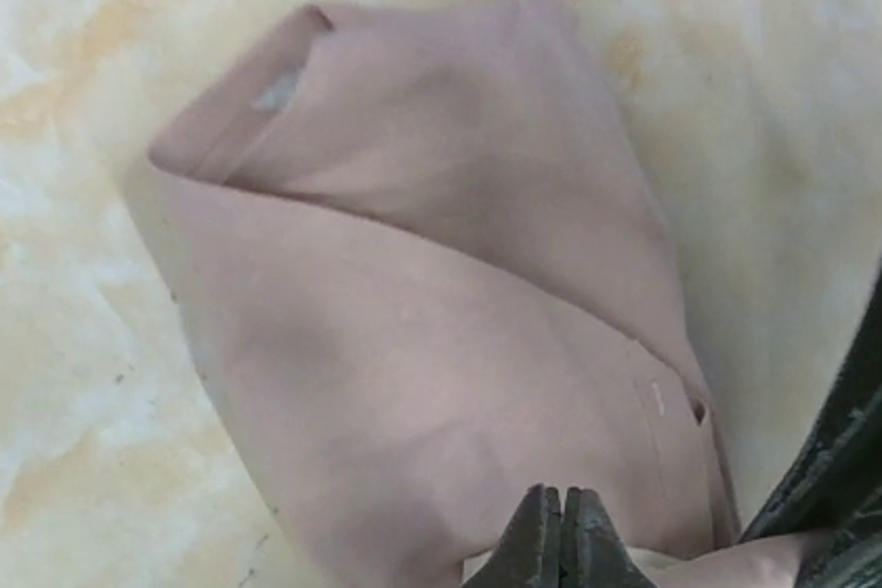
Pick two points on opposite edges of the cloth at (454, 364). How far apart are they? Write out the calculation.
Physical size ~ 10.0 cm
Endpoints: (245, 454), (676, 271)
Apparent size = sqrt((676 - 245)**2 + (454 - 271)**2) = 468 px
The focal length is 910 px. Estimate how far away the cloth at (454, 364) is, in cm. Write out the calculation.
Depth = focal length * physical size / apparent size = 910 * 10.0 / 468 = 19.4 cm
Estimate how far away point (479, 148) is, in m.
0.190
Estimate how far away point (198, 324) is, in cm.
17.6
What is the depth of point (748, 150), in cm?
22.9
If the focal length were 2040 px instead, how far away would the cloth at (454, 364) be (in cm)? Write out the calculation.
Depth = focal length * physical size / apparent size = 2040 * 10.0 / 468 = 43.6 cm
